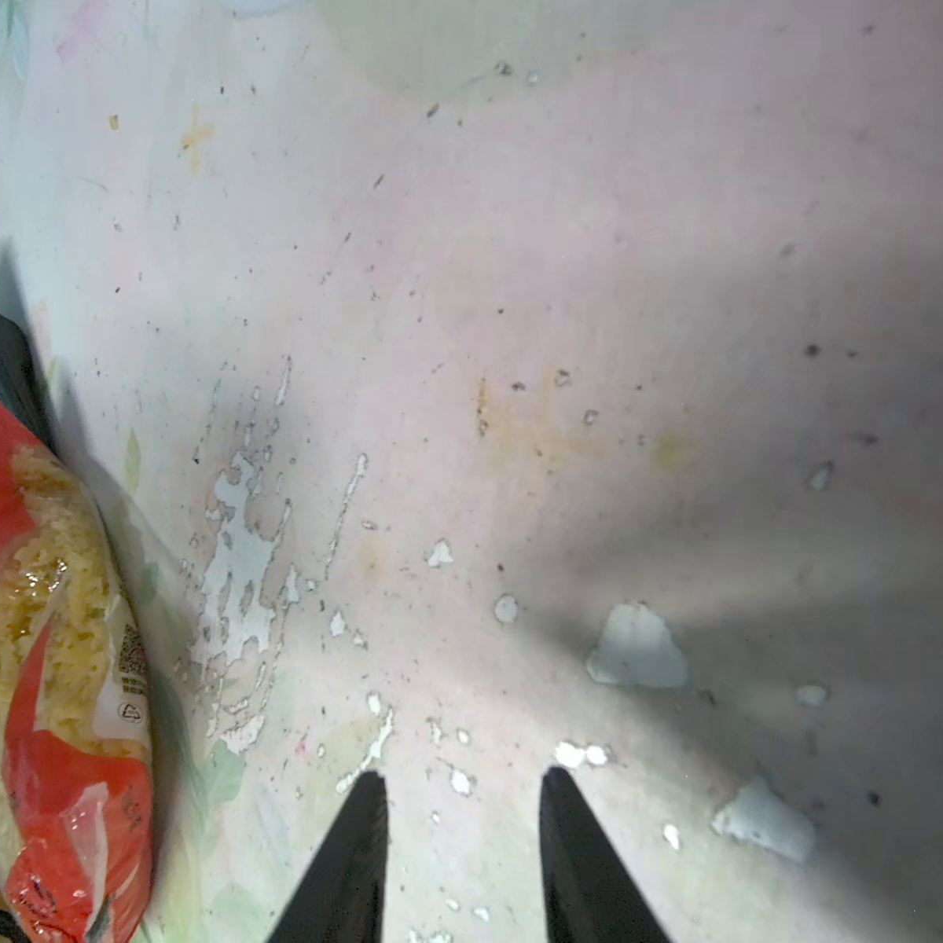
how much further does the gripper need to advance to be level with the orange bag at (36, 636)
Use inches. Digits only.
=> 4.4
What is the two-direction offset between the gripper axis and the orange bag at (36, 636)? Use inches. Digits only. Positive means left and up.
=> (6.8, -2.5)
